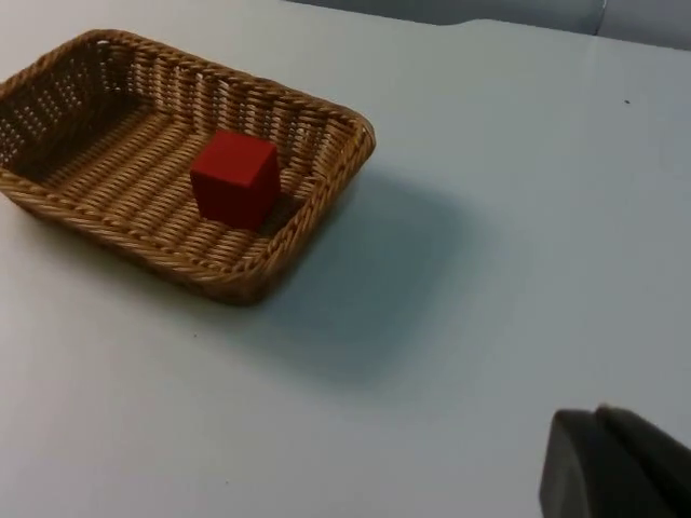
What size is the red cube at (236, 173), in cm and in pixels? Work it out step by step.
True size ≈ 6.9 cm
Endpoints: (224, 222), (246, 136)
Apparent size = √((246 − 224)² + (222 − 136)²) = 89 px
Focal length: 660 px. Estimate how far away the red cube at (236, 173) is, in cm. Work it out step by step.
Distance = focal length × true size ÷ apparent size = 660 × 6.9 ÷ 89 = 51.2 cm
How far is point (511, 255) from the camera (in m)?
0.53
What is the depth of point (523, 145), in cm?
61.4
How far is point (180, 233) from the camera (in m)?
0.52
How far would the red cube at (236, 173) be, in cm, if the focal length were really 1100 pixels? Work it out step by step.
Distance = focal length × true size ÷ apparent size = 1100 × 6.9 ÷ 89 = 85.3 cm
